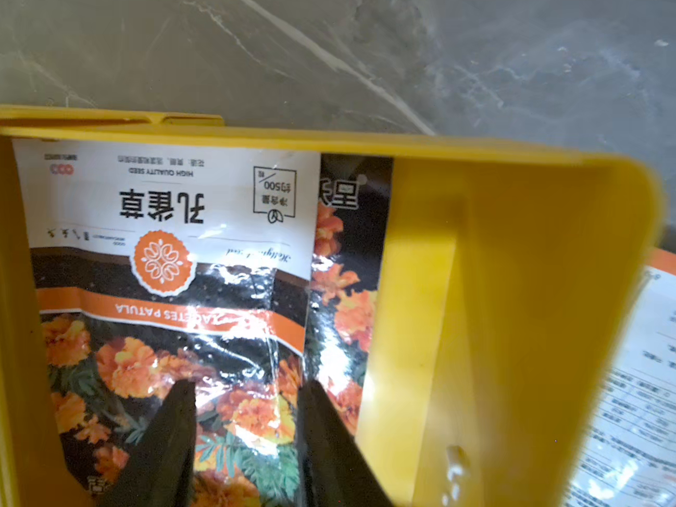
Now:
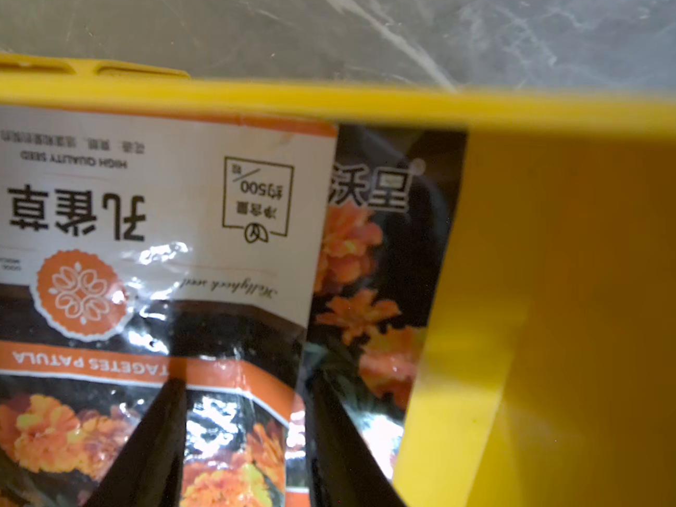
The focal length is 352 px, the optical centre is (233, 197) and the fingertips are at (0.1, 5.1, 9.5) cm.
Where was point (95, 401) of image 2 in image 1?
[167, 344]
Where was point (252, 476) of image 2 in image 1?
[279, 404]
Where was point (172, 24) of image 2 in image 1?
[210, 80]
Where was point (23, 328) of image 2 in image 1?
[123, 286]
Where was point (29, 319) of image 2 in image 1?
[128, 280]
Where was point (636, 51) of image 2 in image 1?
[565, 96]
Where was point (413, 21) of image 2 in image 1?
[390, 76]
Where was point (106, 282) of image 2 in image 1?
[178, 253]
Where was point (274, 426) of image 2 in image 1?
[293, 358]
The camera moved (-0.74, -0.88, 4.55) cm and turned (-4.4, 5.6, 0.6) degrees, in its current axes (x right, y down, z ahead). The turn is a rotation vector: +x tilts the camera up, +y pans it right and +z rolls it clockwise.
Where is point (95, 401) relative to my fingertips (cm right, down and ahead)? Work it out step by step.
In image 1: (167, 344)
Lens distortion: small
With the camera's turn undone = (167, 344) rotated by (4.4, -5.6, -0.6) degrees = (134, 317)
Disparity in y = 317 - 401 = -84 px
Pixels from centre = 317 - 197 = 120 px
Depth = (focal length · move down - pixels from centre · move ahead) / disparity = (352 · (-0.88) - 120 · 4.55) / (-84) = (-309.76 - 546) / (-84) = -855.76 / (-84) = 10.2 cm
Right of the camera ≈ -4.0 cm
Down from the camera ≈ 5.5 cm
From the fingertips = (right, down, depth) - fingertips = (-4.0, 5.5, 10.2) - (0.1, 5.1, 9.5) = (-4.1, 0.4, 0.7) cm
Between the fingers? maybe
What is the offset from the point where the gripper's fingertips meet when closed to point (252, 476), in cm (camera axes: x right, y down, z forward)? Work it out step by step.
In image 1: (279, 404)
Lens distortion: small
With the camera's turn undone = (279, 404) rotated by (4.4, -5.6, -0.6) degrees = (245, 367)
Disparity in y = 367 - 476 = -109 px
Pixels from centre = 367 - 197 = 170 px
Depth = (focal length · move down - pixels from centre · move ahead) / disparity = (352 · (-0.88) - 170 · 4.55) / (-109) = (-309.76 - 773.5) / (-109) = -1083.26 / (-109) = 9.9 cm
Right of the camera ≈ 0.5 cm
Down from the camera ≈ 7.3 cm
From the fingertips = (right, down, depth) - fingertips = (0.5, 7.3, 9.9) - (0.1, 5.1, 9.5) = (0.4, 2.2, 0.4) cm
Between the fingers? no
